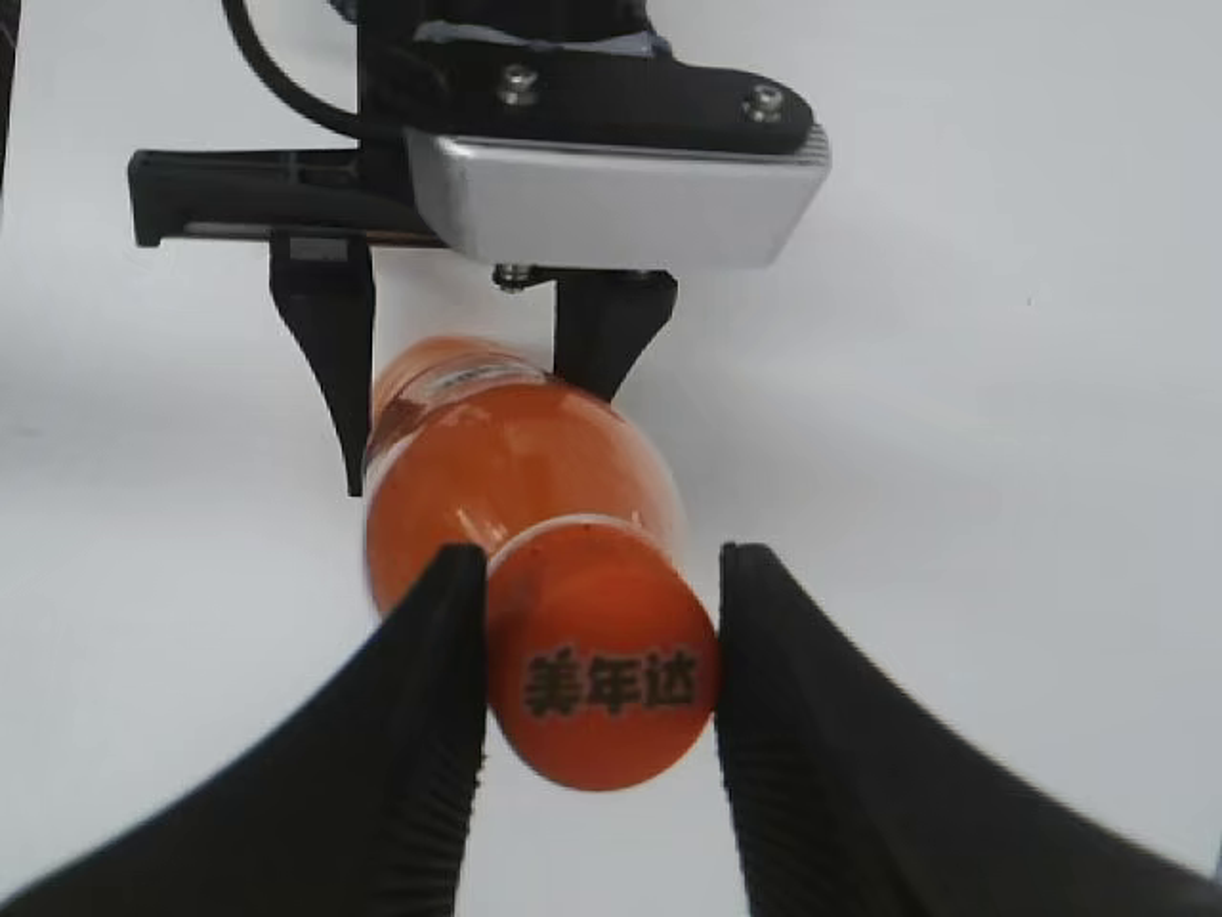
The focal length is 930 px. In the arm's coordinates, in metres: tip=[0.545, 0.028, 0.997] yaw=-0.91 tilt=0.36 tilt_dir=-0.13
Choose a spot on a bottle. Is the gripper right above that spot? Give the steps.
Bottle: pixel (501, 469)
Going straight down, the gripper lands at: (606, 619)
Offset right in the image: about -0.007 m
Offset up in the image: about 0.013 m
Image right, in the arm's axes = (cos(yaw), sin(yaw)) = (cos(-0.91), sin(-0.91)) = (0.614, -0.790)
Image up, in the arm's axes = (-sin(yaw), cos(yaw)) = (0.790, 0.614)
Move = offset right * image right + offset up * image up = -0.007 * (0.614, -0.790) + 0.013 * (0.790, 0.614) = (0.006, 0.014) m
Target = tip + move = (0.545, 0.028) + (0.006, 0.014) = (0.551, 0.042) m
Length of the move = sqrt(0.006^2 + 0.014^2) = 0.015 m
Lined up (within 0.02 m)? 0.015 < 0.02, so yes
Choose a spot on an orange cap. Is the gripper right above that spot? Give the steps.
Orange cap: pixel (602, 677)
Going straight down, the gripper lands at: (606, 619)
Offset right in the image: about -0.004 m
Offset up in the image: about -0.002 m
Image right, in the arm's axes = (cos(yaw), sin(yaw)) = (cos(-0.91), sin(-0.91)) = (0.614, -0.790)
Image up, in the arm's axes = (-sin(yaw), cos(yaw)) = (0.790, 0.614)
Move = offset right * image right + offset up * image up = -0.004 * (0.614, -0.790) + (-0.002) * (0.790, 0.614) = (-0.004, 0.002) m
Target = tip + move = (0.545, 0.028) + (-0.004, 0.002) = (0.541, 0.030) m
Length of the move = sqrt((-0.004)^2 + 0.002^2) = 0.004 m
Lined up (within 0.02 m)? 0.004 < 0.02, so yes
